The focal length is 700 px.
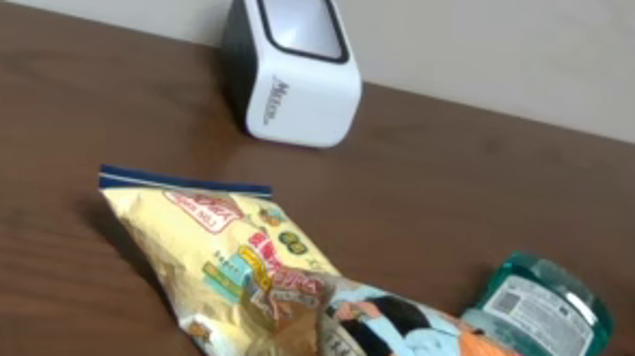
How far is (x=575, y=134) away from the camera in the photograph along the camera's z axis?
0.83 meters

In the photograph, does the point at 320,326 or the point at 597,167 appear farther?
the point at 597,167

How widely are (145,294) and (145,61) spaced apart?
26.2cm

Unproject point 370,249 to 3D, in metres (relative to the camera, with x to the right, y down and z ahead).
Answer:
(0.033, 0.046, 0.458)

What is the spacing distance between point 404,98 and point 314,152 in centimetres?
20.2

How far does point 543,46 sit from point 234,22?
36.1 centimetres

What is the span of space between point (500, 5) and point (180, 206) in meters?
0.46

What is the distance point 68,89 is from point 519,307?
0.32 metres

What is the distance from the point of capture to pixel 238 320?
31.8 cm

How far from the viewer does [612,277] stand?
0.57m

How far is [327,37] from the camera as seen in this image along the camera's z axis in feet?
1.75

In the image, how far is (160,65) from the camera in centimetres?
55.6

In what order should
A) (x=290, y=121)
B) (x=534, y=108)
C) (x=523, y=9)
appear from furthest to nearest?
(x=534, y=108)
(x=523, y=9)
(x=290, y=121)

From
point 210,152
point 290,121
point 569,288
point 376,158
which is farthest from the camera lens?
point 376,158

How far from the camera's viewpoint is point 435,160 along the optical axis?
24.29 inches

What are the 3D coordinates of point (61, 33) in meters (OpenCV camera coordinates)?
(-0.199, -0.112, 0.532)

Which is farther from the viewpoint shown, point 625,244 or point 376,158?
point 625,244

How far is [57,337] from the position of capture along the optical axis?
296 millimetres

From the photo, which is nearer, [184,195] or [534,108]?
[184,195]

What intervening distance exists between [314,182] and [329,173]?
0.072 feet

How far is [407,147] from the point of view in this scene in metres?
0.61

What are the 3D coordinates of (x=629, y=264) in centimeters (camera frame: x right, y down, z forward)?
(25.4, 7.2, 59.9)

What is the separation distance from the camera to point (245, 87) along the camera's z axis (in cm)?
50.8
